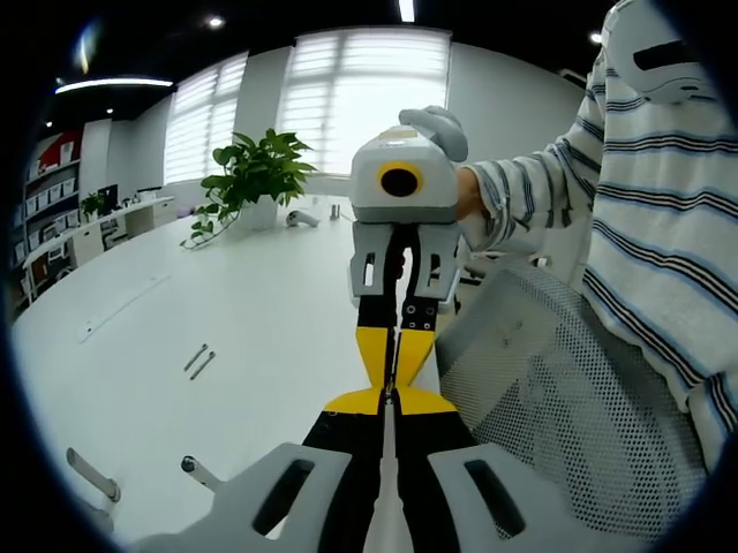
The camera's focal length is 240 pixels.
depth order the surface at 336,149 vs the surface at 296,188 - farther	the surface at 336,149
nearest pick (the surface at 238,122, the surface at 487,192)	the surface at 487,192
further back: the surface at 283,349 or the surface at 315,198	the surface at 315,198
the surface at 197,183 observed depth	242 cm
the surface at 238,122 distance from the surface at 296,188	248 cm
